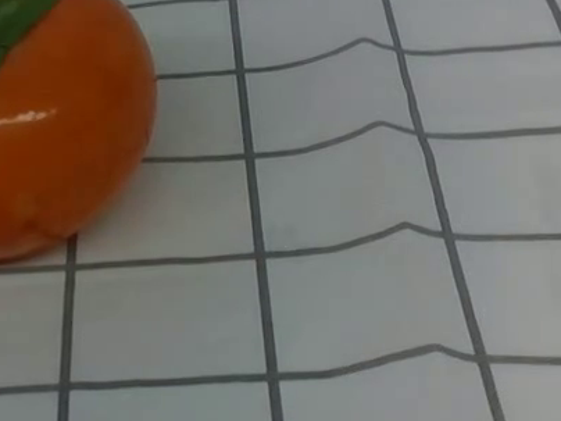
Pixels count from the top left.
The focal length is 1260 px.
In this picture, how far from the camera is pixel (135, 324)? 29.8 cm.
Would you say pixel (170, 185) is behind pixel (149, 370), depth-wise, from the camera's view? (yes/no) Yes.
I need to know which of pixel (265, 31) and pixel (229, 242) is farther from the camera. Pixel (265, 31).
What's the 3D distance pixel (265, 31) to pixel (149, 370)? 13.8 cm.
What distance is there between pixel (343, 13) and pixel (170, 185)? 9.1 cm.
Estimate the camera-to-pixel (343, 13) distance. 39.1 cm.
